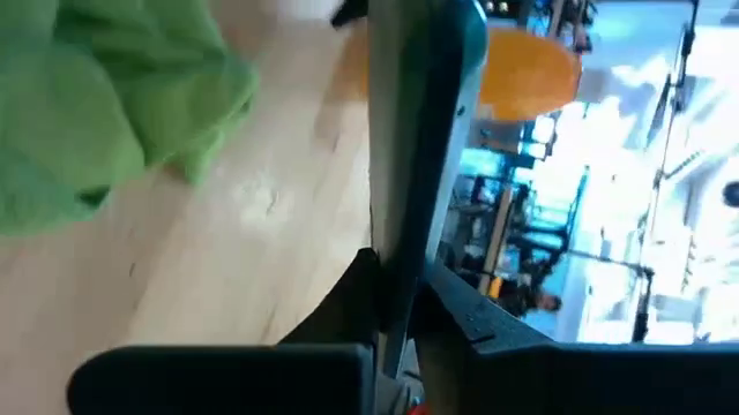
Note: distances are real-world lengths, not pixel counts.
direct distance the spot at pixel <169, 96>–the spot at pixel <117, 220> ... 0.07 m
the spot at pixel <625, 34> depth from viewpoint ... 2.92 m
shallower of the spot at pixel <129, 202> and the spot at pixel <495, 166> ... the spot at pixel <129, 202>
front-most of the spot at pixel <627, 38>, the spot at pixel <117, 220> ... the spot at pixel <117, 220>
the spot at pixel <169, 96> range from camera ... 0.18 m
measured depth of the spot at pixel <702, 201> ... 2.83 m
